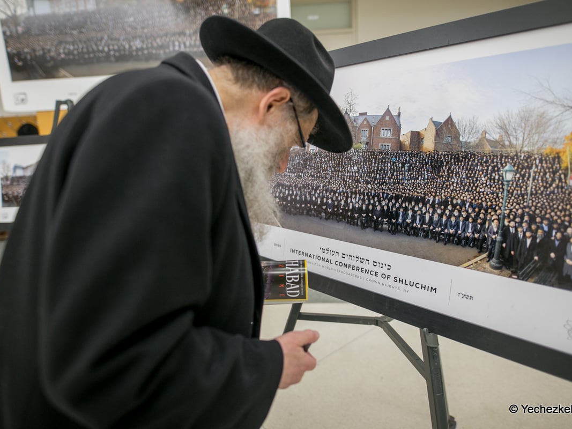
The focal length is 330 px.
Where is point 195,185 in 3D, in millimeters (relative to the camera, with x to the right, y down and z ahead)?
(-119, -39, 446)

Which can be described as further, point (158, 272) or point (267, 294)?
point (267, 294)

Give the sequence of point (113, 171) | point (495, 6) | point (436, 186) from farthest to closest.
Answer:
point (495, 6), point (436, 186), point (113, 171)

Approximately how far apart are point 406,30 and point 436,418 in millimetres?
3617

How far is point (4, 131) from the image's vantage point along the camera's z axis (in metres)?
4.59

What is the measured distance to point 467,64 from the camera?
0.72m

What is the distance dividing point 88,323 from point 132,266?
0.26ft

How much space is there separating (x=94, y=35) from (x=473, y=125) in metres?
2.11

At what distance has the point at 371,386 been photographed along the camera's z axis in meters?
1.20

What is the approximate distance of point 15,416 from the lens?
51cm

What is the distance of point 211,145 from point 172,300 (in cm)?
21

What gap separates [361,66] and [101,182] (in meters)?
0.75

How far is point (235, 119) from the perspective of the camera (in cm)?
68

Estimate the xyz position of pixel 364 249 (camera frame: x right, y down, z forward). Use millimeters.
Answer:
(222, 97, 932)

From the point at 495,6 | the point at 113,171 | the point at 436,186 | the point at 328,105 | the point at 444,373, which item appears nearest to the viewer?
the point at 113,171

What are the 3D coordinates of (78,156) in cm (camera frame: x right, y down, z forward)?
(-26, -7, 43)

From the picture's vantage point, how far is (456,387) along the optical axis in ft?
3.89

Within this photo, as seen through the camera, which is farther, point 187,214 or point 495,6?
point 495,6

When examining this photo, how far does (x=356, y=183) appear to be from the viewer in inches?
38.2

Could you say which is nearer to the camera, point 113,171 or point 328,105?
point 113,171

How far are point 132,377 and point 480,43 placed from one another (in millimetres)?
864

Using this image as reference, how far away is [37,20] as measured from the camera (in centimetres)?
196

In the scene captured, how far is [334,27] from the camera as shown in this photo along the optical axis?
3.74m
